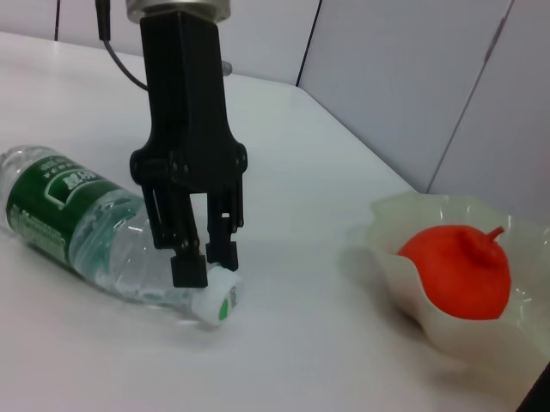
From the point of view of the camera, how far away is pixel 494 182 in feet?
1.821

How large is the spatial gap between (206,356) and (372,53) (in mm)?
573

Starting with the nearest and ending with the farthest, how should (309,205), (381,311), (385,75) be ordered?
(381,311)
(309,205)
(385,75)

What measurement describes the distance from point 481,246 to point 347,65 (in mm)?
498

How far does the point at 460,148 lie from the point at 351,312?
30.3 centimetres

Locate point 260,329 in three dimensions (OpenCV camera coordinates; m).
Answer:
(-0.013, 0.079, 0.338)

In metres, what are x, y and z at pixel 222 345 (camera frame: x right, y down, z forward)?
(-0.035, 0.084, 0.315)

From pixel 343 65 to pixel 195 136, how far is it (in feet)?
1.988

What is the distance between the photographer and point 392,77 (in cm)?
71.3

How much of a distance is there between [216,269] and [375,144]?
1.569ft

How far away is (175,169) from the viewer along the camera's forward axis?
25.9cm

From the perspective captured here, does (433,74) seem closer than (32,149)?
No

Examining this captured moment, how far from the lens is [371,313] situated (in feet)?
1.275

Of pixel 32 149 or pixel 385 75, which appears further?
pixel 385 75

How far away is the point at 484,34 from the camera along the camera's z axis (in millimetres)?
573

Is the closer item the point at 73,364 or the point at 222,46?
the point at 73,364

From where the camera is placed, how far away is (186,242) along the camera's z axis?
0.274 m

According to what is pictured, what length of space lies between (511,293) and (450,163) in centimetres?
19.3

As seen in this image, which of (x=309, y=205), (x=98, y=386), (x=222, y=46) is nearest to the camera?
(x=98, y=386)

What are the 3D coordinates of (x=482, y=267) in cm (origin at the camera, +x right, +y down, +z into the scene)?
(14.6, 4.4, 38.0)

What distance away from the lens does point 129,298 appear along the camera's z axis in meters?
0.327

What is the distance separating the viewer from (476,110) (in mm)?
580

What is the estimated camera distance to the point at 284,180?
1.842 feet
